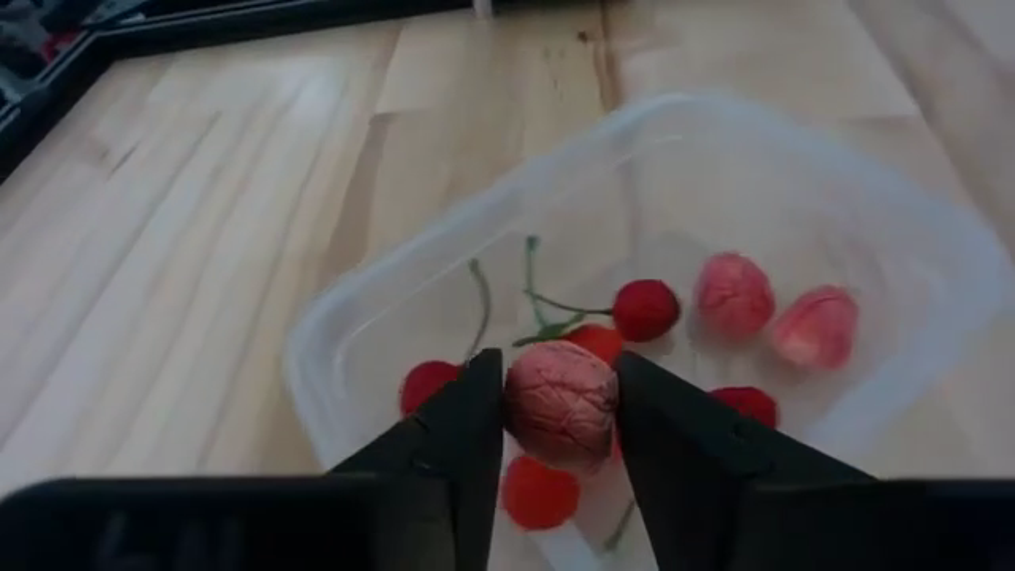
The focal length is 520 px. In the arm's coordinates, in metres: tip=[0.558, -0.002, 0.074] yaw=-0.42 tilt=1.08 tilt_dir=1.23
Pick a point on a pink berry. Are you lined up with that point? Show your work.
Pink berry: at (559, 402)
Going straight down, the gripper lands at: (558, 379)
Offset right in the picture ~ 0.000 m
Offset up in the picture ~ -0.011 m
Picture right, in the arm's axes = (cos(yaw), sin(yaw)) = (cos(-0.42), sin(-0.42)) = (0.913, -0.408)
Picture up, in the arm's axes = (-sin(yaw), cos(yaw)) = (0.408, 0.913)
Move = offset right * picture right + offset up * picture up = 0.000 * (0.913, -0.408) + (-0.011) * (0.408, 0.913) = (-0.004, -0.010) m
New position = tip + move = (0.558, -0.002) + (-0.004, -0.010) = (0.554, -0.012) m
Length of the move = sqrt((-0.004)**2 + (-0.010)**2) = 0.011 m
Lined up (within 0.02 m)? 0.011 < 0.02, so yes
